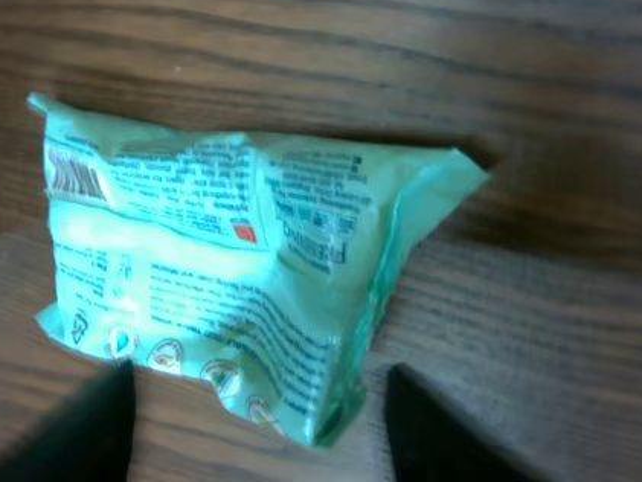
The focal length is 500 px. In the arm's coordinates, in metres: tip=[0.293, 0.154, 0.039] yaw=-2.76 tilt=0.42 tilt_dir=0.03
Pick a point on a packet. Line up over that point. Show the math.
Packet: at (235, 237)
Going straight down, the gripper lands at: (286, 352)
Offset right in the image ≈ -0.017 m
Offset up in the image ≈ 0.021 m
Image right, in the arm's axes = (cos(yaw), sin(yaw)) = (cos(-2.76), sin(-2.76)) = (-0.928, -0.372)
Image up, in the arm's axes = (-sin(yaw), cos(yaw)) = (0.372, -0.928)
Move = offset right × image right + offset up × image up = -0.017 × (-0.928, -0.372) + 0.021 × (0.372, -0.928) = (0.024, -0.013) m
Target = tip + move = (0.293, 0.154) + (0.024, -0.013) = (0.317, 0.141) m
Distance to move = √(0.024² + (-0.013)²) = 0.027 m
Lined up to begin with (within 0.02 m)? 0.027 ≥ 0.02, so no
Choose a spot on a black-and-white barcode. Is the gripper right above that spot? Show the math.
Black-and-white barcode: at (77, 177)
Going straight down, the gripper lands at: (286, 352)
Offset right in the image ≈ -0.068 m
Offset up in the image ≈ 0.028 m
Image right, in the arm's axes = (cos(yaw), sin(yaw)) = (cos(-2.76), sin(-2.76)) = (-0.928, -0.372)
Image up, in the arm's axes = (-sin(yaw), cos(yaw)) = (0.372, -0.928)
Move = offset right × image right + offset up × image up = -0.068 × (-0.928, -0.372) + 0.028 × (0.372, -0.928) = (0.074, -0.001) m
Target = tip + move = (0.293, 0.154) + (0.074, -0.001) = (0.367, 0.153) m
Distance to move = √(0.074² + (-0.001)²) = 0.074 m
Lined up (within 0.02 m)? 0.074 ≥ 0.02, so no
